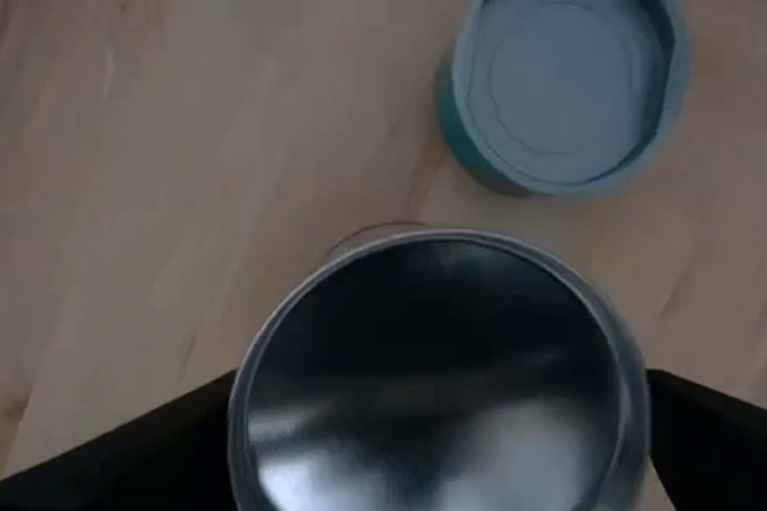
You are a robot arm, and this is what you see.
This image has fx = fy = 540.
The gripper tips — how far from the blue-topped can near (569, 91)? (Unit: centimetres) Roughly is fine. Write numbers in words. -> nine centimetres
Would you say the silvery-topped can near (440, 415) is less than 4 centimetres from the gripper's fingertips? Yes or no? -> yes
